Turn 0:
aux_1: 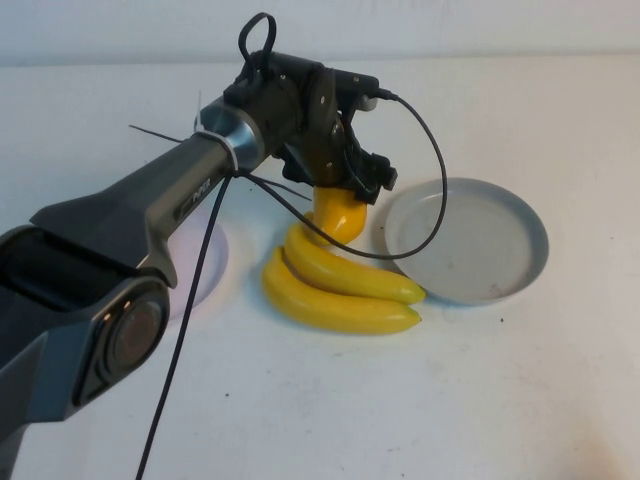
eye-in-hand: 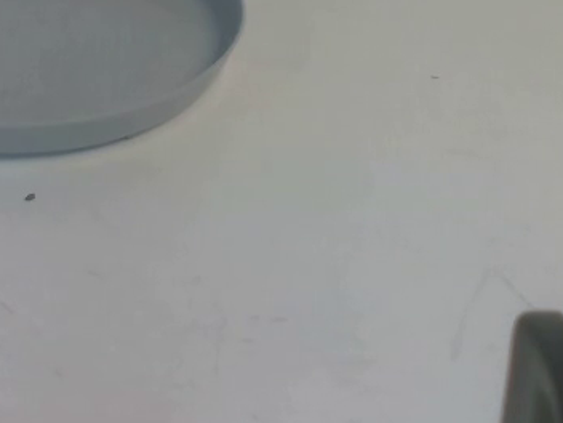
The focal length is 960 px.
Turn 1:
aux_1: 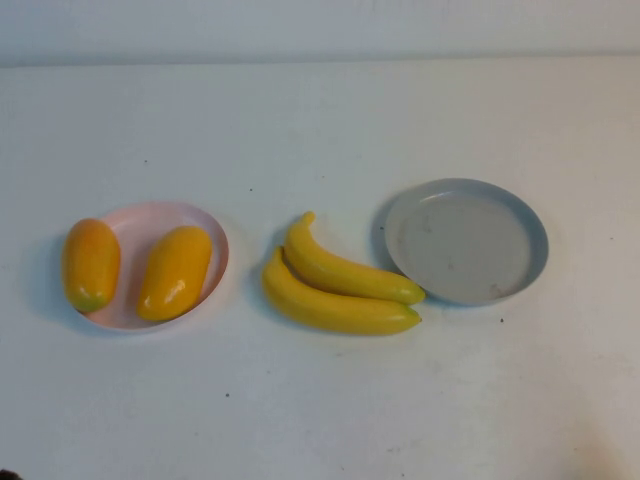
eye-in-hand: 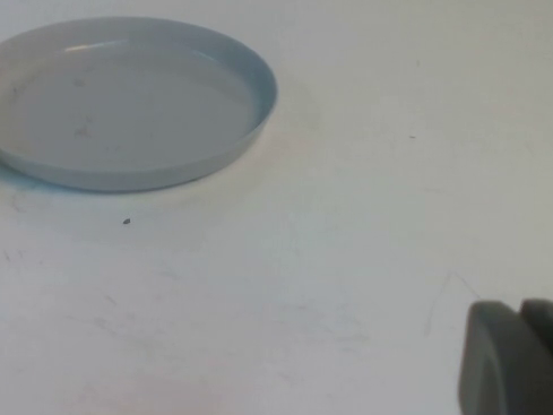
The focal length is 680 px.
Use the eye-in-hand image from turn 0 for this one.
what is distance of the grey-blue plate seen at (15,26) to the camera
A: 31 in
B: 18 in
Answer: B
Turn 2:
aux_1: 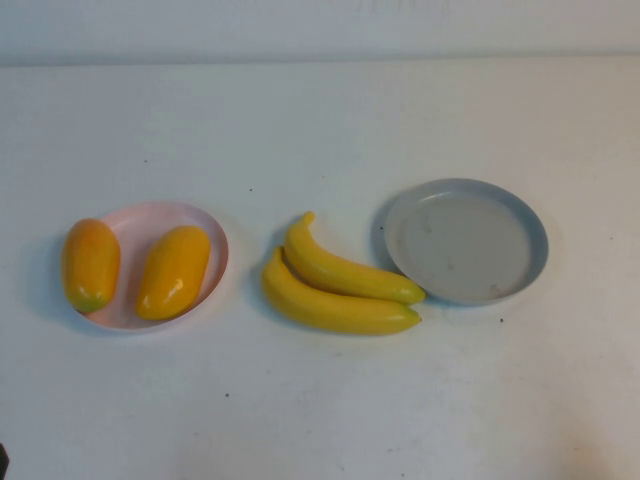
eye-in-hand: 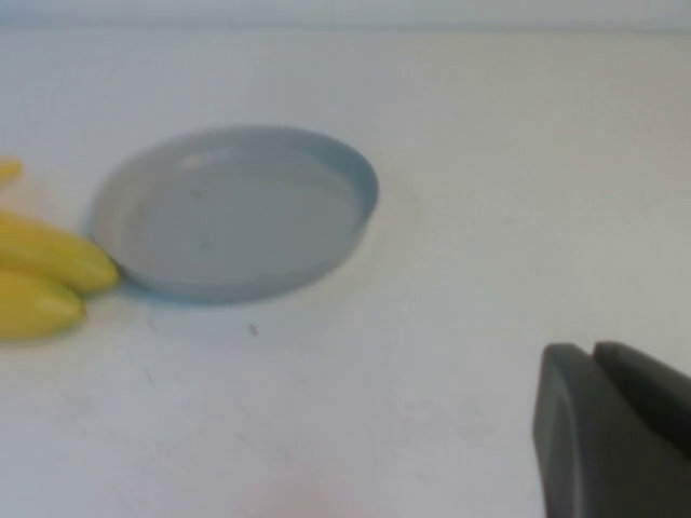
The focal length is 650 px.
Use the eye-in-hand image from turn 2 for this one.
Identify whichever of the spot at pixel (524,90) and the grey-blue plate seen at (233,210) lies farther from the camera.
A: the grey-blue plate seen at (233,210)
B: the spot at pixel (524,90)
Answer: B
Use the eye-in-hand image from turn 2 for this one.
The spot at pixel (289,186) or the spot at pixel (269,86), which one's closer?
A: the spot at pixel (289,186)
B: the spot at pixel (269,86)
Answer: A
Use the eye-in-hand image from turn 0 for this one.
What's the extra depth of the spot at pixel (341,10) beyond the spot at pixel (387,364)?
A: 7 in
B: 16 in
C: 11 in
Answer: A
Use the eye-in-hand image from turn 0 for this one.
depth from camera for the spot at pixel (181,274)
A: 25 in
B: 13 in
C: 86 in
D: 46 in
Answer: B
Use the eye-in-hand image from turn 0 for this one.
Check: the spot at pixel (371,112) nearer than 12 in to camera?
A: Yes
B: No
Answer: B
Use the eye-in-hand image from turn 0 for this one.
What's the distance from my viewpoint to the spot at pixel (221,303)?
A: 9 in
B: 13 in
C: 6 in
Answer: B
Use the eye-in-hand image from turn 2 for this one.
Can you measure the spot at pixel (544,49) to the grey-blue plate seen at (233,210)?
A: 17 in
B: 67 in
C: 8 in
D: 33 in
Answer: A
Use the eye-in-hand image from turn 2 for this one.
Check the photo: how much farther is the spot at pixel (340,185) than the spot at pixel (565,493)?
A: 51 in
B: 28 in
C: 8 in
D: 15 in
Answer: D
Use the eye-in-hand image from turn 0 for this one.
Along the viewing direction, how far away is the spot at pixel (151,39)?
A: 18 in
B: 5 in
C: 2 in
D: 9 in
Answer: A
